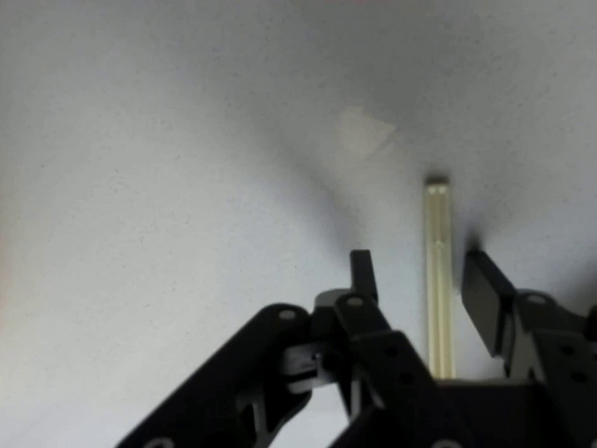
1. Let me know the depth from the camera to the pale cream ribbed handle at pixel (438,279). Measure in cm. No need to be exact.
Roughly 17 centimetres
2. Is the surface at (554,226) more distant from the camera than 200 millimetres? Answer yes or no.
No
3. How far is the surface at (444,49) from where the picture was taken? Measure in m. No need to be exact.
Roughly 0.15 metres
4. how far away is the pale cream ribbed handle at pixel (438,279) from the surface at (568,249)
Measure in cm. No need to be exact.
Roughly 5 centimetres
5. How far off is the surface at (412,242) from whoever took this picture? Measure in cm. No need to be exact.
Roughly 16 centimetres
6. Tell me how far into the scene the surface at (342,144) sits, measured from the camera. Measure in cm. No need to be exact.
Roughly 16 centimetres
